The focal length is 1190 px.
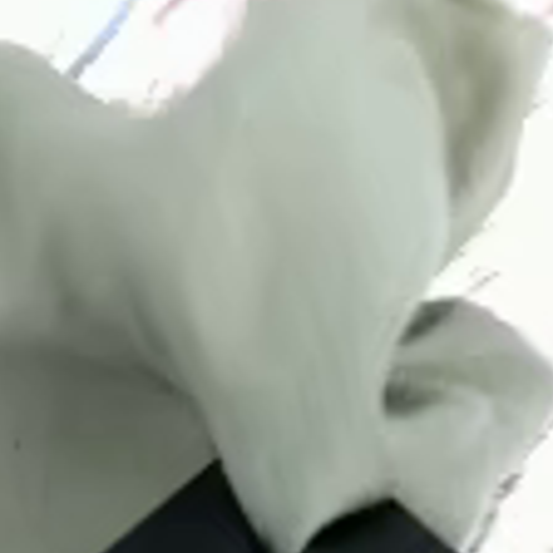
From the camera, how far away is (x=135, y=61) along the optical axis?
502mm

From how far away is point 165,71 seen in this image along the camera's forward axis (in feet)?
1.64

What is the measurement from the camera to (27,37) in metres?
0.51

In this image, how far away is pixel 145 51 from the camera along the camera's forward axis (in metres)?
0.50

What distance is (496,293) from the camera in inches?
19.05

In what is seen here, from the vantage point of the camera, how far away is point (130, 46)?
1.652 feet

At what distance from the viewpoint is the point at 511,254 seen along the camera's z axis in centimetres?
48.7

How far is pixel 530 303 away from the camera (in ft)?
1.59
